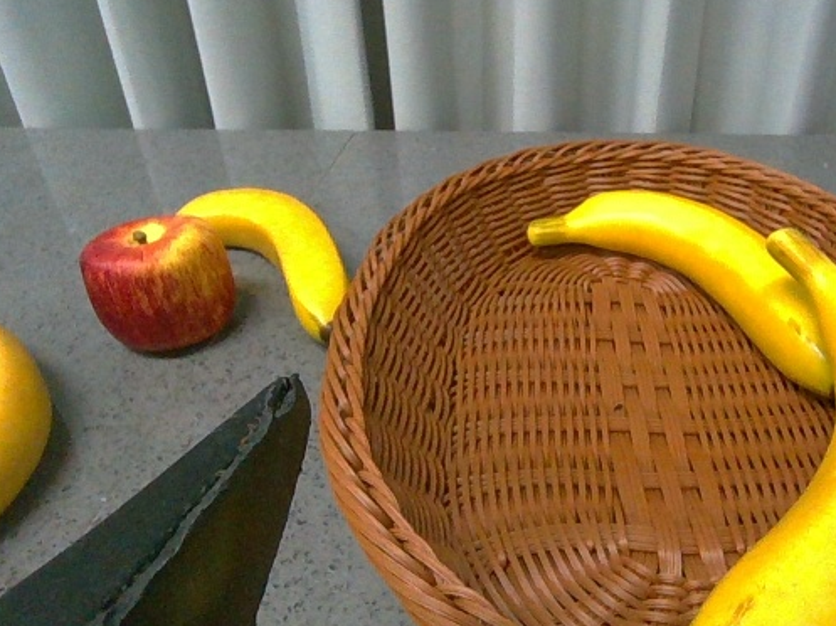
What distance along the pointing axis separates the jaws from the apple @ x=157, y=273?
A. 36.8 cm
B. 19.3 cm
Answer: B.
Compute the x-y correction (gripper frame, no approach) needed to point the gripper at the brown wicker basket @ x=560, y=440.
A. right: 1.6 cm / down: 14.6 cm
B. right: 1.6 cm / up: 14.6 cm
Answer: A.
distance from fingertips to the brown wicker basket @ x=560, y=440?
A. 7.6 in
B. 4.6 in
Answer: A.
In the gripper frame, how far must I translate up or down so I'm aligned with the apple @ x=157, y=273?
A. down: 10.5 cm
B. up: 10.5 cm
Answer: A.
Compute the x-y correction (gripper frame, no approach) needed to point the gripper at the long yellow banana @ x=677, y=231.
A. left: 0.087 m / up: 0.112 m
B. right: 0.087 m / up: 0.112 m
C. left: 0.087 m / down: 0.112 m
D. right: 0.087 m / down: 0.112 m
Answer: D.
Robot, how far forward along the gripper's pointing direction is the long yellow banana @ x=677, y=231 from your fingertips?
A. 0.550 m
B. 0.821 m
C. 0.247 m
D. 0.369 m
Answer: C.
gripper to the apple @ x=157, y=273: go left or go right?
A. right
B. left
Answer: B.
